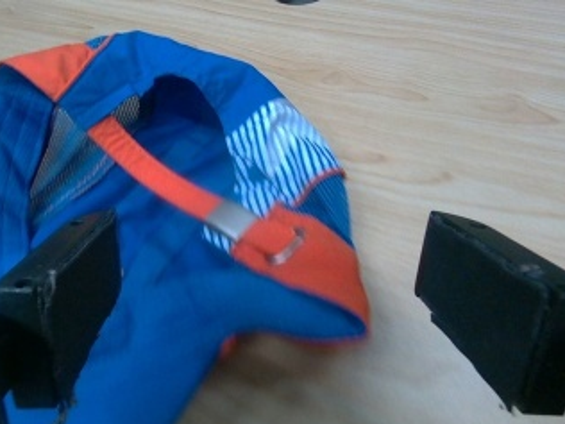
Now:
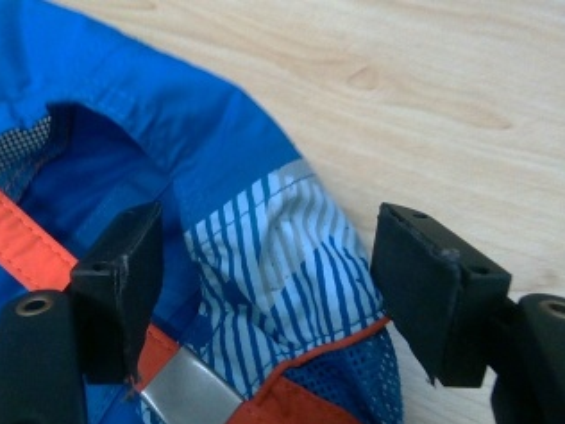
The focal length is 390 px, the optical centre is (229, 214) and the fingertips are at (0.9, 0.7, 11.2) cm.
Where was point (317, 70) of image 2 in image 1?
[302, 75]
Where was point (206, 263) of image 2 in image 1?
[238, 155]
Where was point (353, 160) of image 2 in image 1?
[324, 122]
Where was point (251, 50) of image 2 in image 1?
[260, 67]
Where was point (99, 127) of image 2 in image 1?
[170, 109]
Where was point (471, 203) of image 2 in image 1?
[399, 140]
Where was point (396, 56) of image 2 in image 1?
[353, 64]
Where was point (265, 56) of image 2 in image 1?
[269, 69]
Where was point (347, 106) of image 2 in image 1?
[322, 94]
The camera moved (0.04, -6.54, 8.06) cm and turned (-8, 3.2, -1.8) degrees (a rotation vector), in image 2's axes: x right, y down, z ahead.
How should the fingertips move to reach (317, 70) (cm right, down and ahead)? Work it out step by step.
Match in image 1: (302, 75)
Lens distortion: small
With the camera's turn undone = (302, 75) rotated by (8, -3.2, 1.8) degrees = (289, 14)
Parallax in y = 14 − 70 = -56 px
Pixels from centre = 14 − 214 = -200 px
Depth = (focal length × move down − pixels from centre × move ahead) / parallax = (390 × (-6.54) − (-200) × 8.06) / (-56) = (-2550.6 − (-1612)) / (-56) = -938.6 / (-56) = 16.8 cm
Right of the camera = (x − centre x) × depth / focal length = (317 − 229) × 16.8 / 390 = 3.8 cm
Down from the camera = (y − centre y) × depth / focal length = (70 − 214) × 16.8 / 390 = -6.2 cm
Offset = (right, down, depth) − fingertips = (3.8, -6.2, 16.8) − (0.9, 0.7, 11.2) = (2.9, -6.9, 5.6) cm
If I closed now, would that point be between the fingertips? no
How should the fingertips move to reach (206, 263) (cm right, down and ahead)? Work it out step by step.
Match in image 1: (238, 155)
Lens distortion: small
With the camera's turn undone = (238, 155) rotated by (8, -3.2, 1.8) degrees = (219, 98)
Parallax in y = 98 − 263 = -165 px
Pixels from centre = 98 − 214 = -116 px
Depth = (focal length × move down − pixels from centre × move ahead) / parallax = (390 × (-6.54) − (-116) × 8.06) / (-165) = (-2550.6 − (-934.96)) / (-165) = -1615.64 / (-165) = 9.8 cm
Right of the camera = (x − centre x) × depth / focal length = (206 − 229) × 9.8 / 390 = -0.6 cm
Down from the camera = (y − centre y) × depth / focal length = (263 − 214) × 9.8 / 390 = 1.2 cm
Offset = (right, down, depth) − fingertips = (-0.6, 1.2, 9.8) − (0.9, 0.7, 11.2) = (-1.5, 0.5, -1.4) cm
If I closed now, would that point be between the fingertips? yes
